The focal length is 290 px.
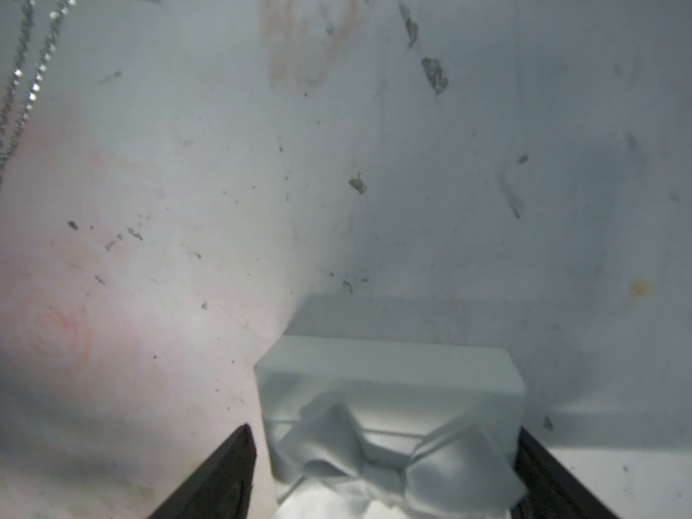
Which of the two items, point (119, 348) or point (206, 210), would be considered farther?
point (119, 348)

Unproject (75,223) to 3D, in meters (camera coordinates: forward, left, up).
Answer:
(0.118, 0.100, 0.012)

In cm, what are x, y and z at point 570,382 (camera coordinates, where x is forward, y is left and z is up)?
(8.2, -6.9, -3.5)

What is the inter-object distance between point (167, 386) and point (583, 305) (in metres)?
0.153

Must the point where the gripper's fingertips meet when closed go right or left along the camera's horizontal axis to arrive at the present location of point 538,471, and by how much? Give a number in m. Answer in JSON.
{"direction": "right", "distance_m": 0.040}

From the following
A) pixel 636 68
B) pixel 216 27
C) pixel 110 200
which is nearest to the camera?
pixel 636 68

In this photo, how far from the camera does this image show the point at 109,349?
129mm

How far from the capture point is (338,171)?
88 mm

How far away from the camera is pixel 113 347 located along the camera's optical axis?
128 millimetres

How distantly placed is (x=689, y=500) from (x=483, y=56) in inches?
5.48

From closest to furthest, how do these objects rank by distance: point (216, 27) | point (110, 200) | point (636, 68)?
point (636, 68) → point (216, 27) → point (110, 200)

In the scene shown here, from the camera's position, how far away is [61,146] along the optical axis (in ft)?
0.367

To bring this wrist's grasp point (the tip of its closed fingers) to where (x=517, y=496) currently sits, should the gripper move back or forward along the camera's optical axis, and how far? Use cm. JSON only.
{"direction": "back", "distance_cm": 2.9}

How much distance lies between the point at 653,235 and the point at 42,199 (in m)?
0.200

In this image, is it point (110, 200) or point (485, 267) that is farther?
point (110, 200)

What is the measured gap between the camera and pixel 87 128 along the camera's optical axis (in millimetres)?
107

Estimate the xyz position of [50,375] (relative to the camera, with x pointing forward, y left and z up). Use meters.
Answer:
(0.141, 0.132, -0.049)

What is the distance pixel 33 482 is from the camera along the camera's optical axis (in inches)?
6.49

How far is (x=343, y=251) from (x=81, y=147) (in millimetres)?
98

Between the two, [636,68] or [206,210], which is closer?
[636,68]

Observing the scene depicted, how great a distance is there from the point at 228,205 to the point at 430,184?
65mm

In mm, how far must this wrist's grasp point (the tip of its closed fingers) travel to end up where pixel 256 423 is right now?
51

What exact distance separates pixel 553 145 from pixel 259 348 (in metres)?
0.110

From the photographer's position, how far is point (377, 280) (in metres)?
0.092

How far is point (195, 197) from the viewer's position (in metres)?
0.103

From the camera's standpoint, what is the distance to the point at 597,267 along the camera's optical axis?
0.245 ft

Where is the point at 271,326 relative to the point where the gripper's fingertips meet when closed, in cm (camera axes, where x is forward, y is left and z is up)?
(1.3, 3.4, 3.1)
